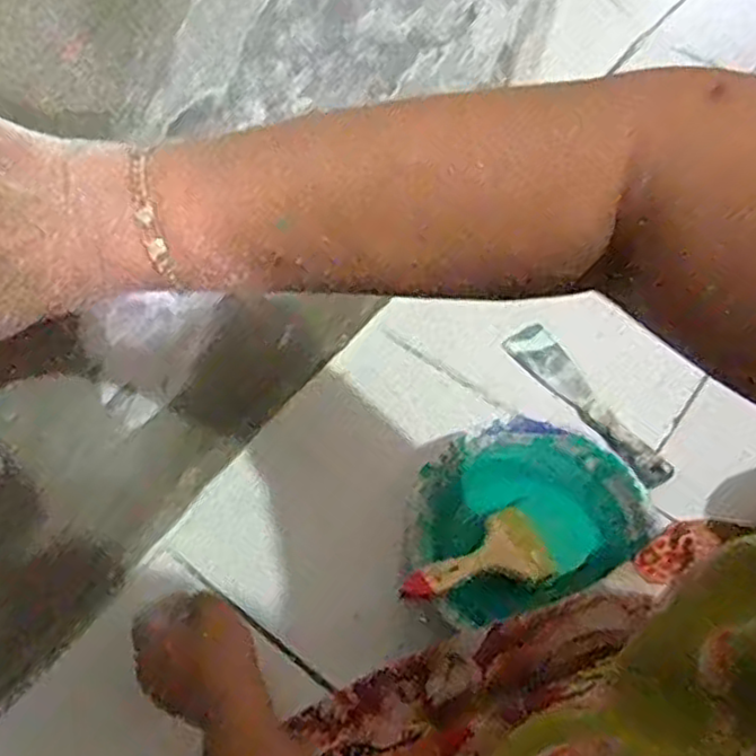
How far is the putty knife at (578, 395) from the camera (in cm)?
73.4
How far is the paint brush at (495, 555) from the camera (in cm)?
61.2
